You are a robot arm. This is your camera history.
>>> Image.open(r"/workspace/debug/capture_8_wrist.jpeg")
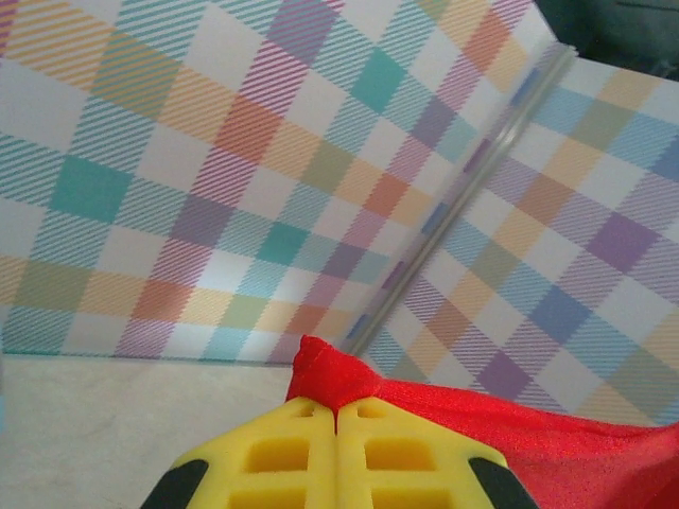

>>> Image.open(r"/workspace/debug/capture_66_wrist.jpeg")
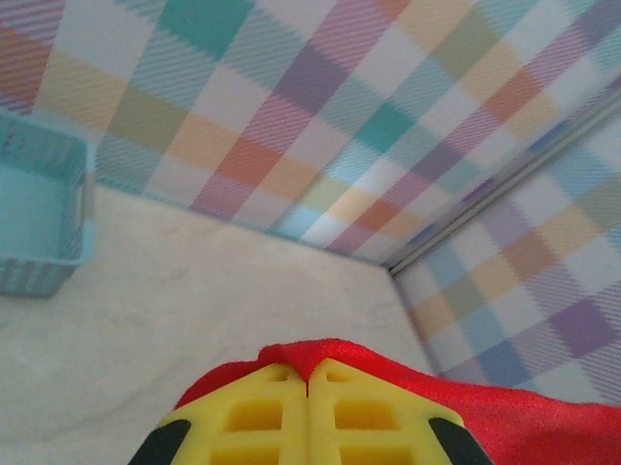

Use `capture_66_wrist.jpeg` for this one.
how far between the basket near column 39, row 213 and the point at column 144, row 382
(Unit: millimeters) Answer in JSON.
{"result_mm": 251}
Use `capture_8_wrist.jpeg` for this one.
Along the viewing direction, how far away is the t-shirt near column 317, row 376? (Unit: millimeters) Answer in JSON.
{"result_mm": 85}
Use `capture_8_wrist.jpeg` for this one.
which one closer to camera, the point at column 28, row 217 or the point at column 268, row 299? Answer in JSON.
{"result": "point at column 28, row 217"}
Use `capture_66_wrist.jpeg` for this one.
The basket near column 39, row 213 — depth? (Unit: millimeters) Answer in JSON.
{"result_mm": 478}
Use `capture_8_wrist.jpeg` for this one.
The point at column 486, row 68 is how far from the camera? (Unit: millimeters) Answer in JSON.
{"result_mm": 828}
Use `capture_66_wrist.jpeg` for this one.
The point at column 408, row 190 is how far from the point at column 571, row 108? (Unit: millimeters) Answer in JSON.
{"result_mm": 357}
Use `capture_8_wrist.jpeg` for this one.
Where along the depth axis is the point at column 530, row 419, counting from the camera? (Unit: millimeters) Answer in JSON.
{"result_mm": 161}
